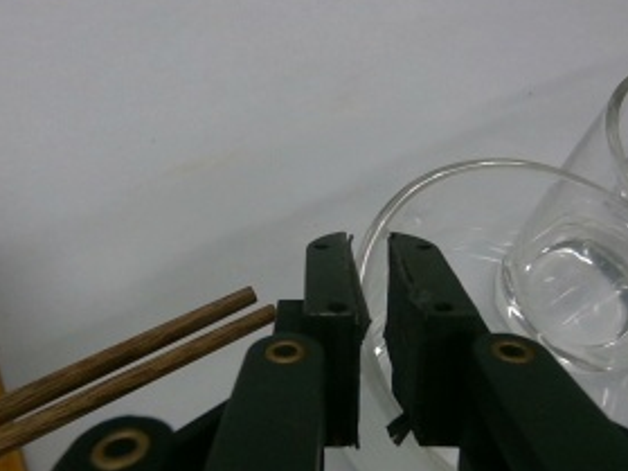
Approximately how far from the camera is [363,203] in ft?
0.67

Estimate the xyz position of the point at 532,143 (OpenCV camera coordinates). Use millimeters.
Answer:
(104, -44, 229)

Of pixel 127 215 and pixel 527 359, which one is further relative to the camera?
pixel 127 215

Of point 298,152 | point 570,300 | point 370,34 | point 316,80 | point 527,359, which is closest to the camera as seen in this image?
point 527,359

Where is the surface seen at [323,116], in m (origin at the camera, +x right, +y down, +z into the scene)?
(0.004, -0.055, 0.226)

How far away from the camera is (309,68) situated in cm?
24.1

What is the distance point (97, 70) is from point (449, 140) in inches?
6.55

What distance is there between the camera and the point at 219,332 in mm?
115

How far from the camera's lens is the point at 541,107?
24.2 centimetres

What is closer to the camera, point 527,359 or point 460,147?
point 527,359

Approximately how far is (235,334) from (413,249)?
4.6 centimetres

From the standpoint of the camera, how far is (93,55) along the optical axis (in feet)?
0.77

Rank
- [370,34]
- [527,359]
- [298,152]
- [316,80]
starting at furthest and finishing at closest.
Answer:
1. [370,34]
2. [316,80]
3. [298,152]
4. [527,359]

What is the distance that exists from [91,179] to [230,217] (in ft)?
0.19

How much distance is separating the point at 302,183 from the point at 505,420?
0.16 m

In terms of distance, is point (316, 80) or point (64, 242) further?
point (316, 80)

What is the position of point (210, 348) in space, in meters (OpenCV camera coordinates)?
(-0.024, 0.026, 0.114)

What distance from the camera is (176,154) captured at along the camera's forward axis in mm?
209

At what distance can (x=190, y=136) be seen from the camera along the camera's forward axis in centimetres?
21.4

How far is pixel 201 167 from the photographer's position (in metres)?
0.21

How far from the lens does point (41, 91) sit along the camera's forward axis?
8.67 inches

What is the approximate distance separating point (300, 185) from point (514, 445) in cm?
15.9

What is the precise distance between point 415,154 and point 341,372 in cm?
15.7
